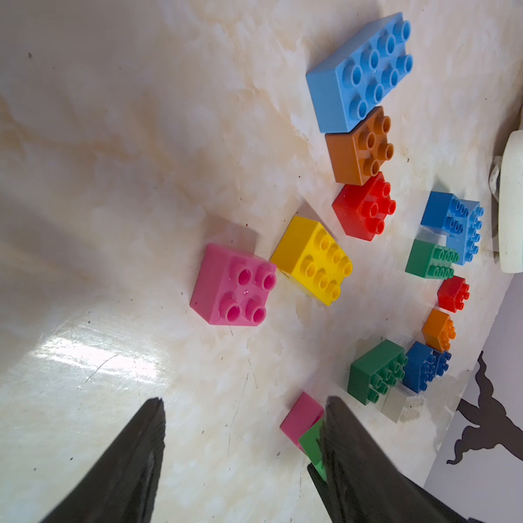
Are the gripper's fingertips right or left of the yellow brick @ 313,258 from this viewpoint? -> left
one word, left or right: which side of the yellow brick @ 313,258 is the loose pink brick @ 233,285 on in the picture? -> left
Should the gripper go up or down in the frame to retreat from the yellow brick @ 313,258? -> down
